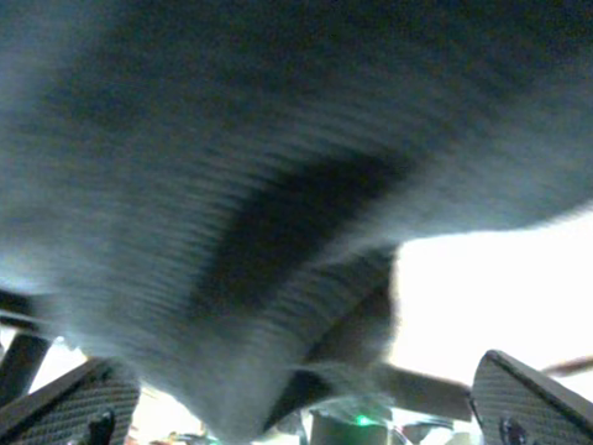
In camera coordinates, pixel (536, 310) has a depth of 0.186 m.
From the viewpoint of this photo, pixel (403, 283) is 0.184 m away.
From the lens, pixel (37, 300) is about 0.280 m away.
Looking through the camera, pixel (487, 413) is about 0.088 m away.
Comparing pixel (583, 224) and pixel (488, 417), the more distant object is pixel (583, 224).
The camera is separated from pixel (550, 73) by 0.077 m.
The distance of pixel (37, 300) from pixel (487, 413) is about 0.293 m.
